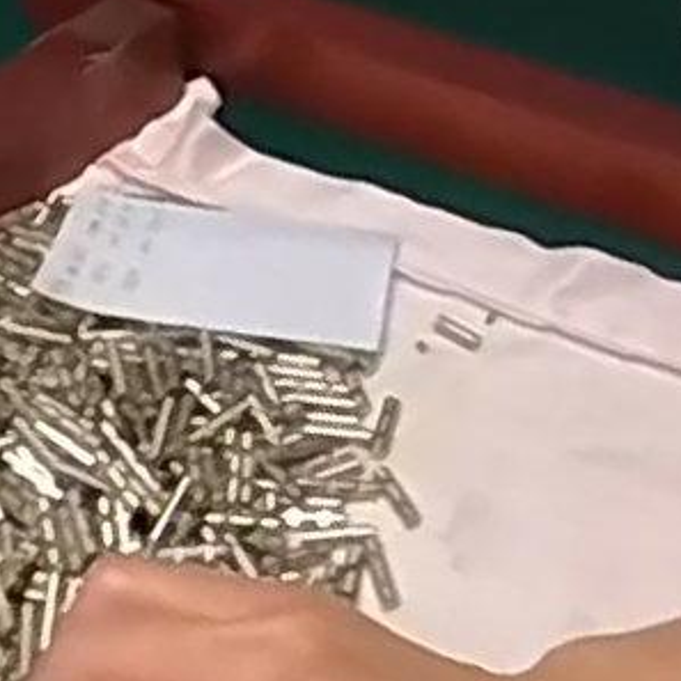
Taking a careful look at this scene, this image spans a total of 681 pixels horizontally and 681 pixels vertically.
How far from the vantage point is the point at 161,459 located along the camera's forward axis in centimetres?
41.5

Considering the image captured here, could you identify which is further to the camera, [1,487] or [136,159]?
[136,159]

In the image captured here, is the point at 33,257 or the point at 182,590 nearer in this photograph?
the point at 182,590

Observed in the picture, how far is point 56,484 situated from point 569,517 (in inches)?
5.48

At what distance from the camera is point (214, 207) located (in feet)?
1.591

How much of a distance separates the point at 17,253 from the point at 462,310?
14.2cm

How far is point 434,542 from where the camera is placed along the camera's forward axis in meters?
0.407

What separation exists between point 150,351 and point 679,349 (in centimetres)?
15.8

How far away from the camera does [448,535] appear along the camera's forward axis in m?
0.408

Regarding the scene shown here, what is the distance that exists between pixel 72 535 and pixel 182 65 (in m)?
0.198

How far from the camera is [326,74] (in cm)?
50.3

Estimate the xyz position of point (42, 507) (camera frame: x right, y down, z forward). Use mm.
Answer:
(-78, 43, 402)

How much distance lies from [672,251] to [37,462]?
212mm

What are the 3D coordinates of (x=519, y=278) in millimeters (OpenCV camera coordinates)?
(57, -20, 468)

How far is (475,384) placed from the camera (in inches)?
17.43

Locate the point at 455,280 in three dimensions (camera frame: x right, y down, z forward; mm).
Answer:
(36, -19, 468)

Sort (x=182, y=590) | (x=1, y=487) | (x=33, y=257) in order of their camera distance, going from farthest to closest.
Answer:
(x=33, y=257)
(x=1, y=487)
(x=182, y=590)

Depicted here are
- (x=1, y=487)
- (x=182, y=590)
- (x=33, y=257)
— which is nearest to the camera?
(x=182, y=590)

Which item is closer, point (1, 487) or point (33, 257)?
point (1, 487)

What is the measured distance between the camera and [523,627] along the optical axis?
1.267 ft

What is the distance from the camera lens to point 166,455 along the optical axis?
1.364ft

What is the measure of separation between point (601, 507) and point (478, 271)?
9.3cm

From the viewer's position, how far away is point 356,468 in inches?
16.57
